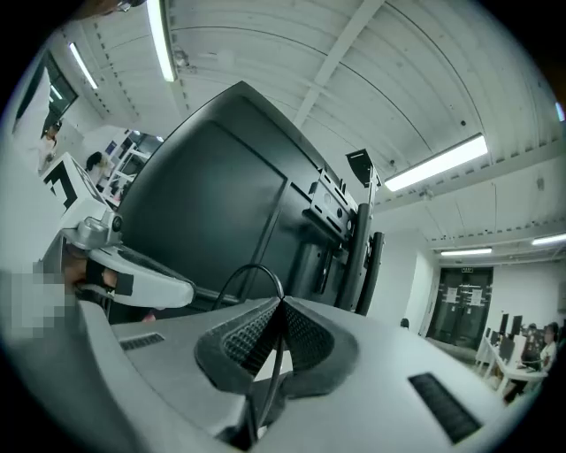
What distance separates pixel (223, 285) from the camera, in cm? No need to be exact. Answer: 25
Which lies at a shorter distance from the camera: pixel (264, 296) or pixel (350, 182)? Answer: pixel (264, 296)
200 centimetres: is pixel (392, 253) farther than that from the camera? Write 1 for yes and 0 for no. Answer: 1
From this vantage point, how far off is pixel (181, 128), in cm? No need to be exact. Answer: 19
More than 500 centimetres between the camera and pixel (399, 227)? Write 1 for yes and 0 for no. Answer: 0
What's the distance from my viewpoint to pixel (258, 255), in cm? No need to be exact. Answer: 30
